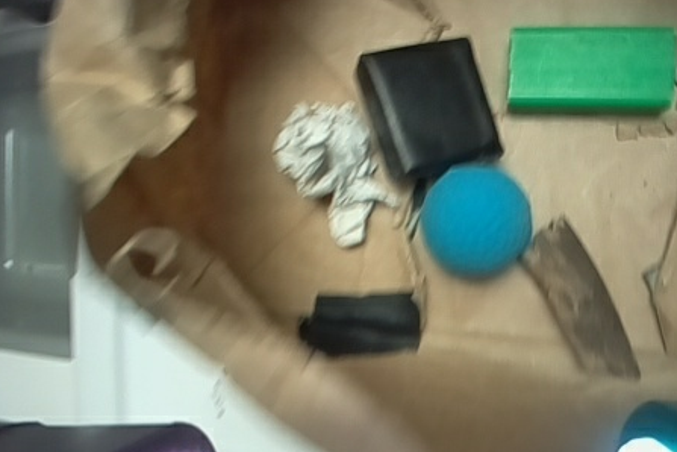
Question: Width across the blue ball at x=474, y=220, please. Round it. Spell it out.
Answer: four centimetres

Question: Length of the green block at x=565, y=69 (longest side)? Round it. Spell it out.
Answer: six centimetres

Question: Looking at the green block at x=565, y=69, how wide is it? Round it. Spell it out.
Answer: three centimetres

